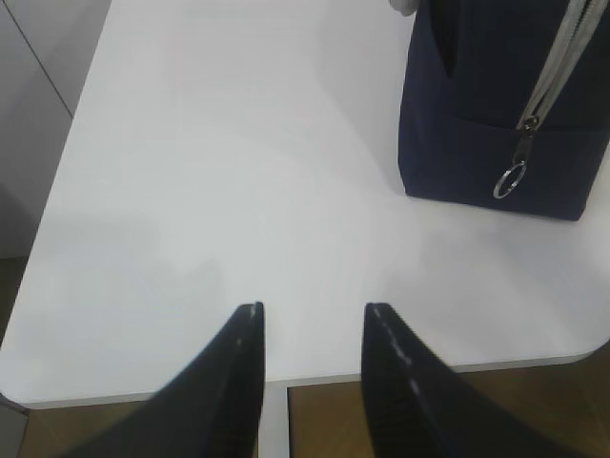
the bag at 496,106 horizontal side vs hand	right
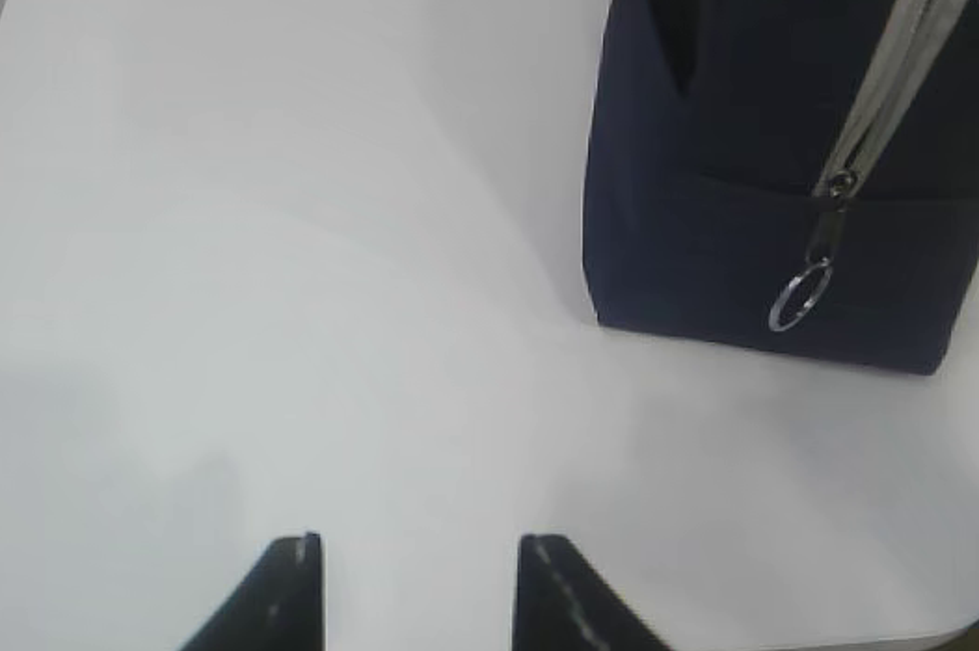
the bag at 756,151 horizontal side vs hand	right
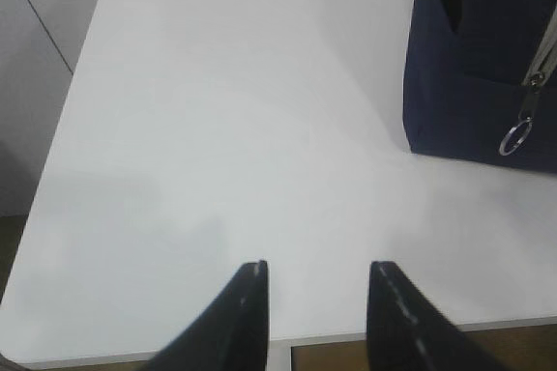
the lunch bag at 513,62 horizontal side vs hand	right
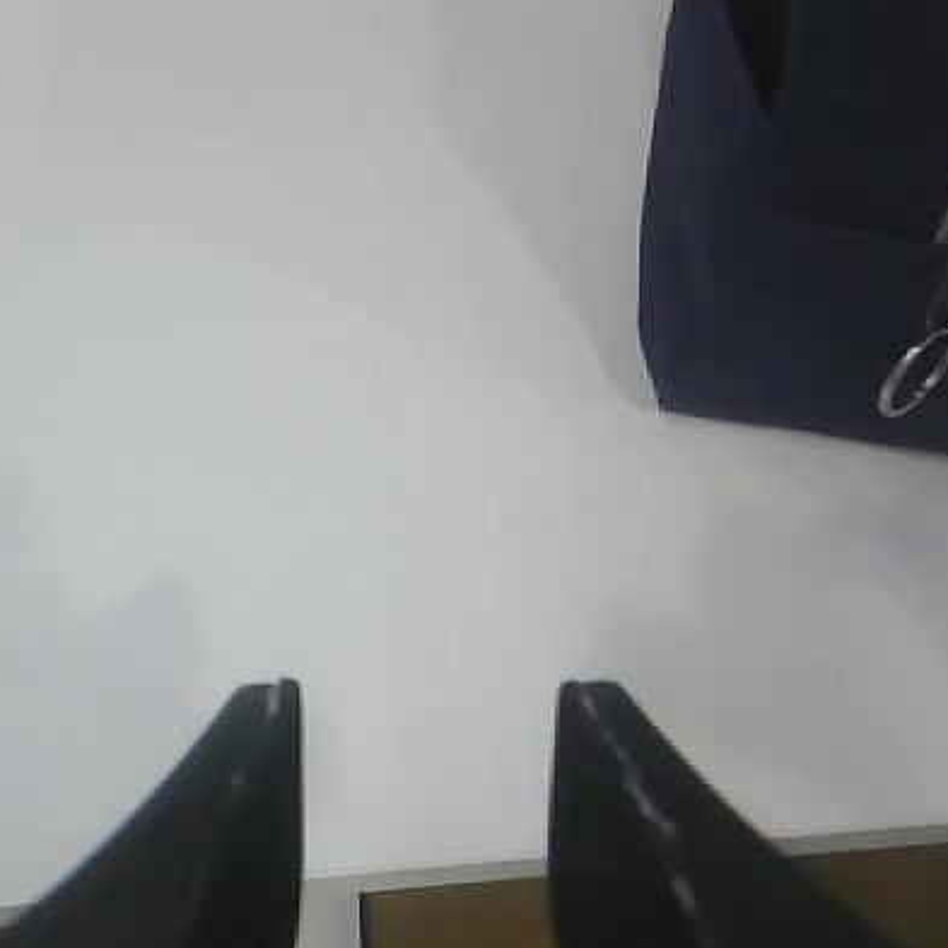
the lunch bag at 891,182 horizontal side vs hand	right
